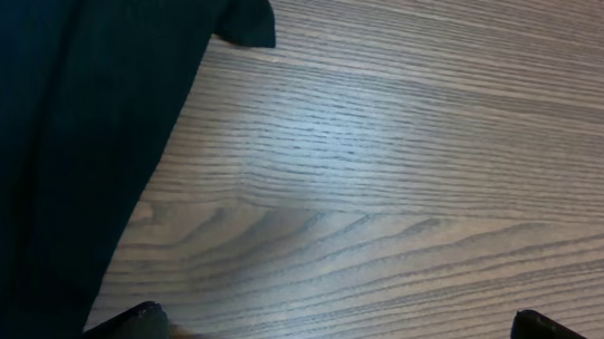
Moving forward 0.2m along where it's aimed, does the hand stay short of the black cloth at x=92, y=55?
no
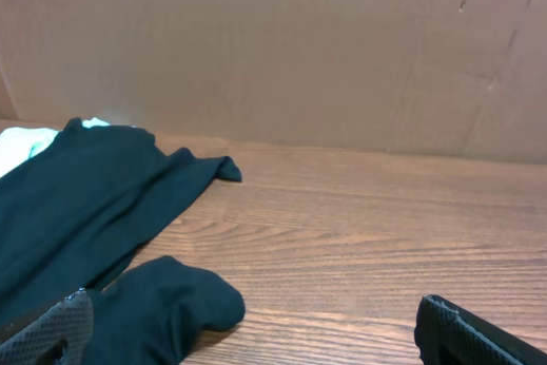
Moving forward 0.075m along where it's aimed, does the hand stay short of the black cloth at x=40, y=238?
yes
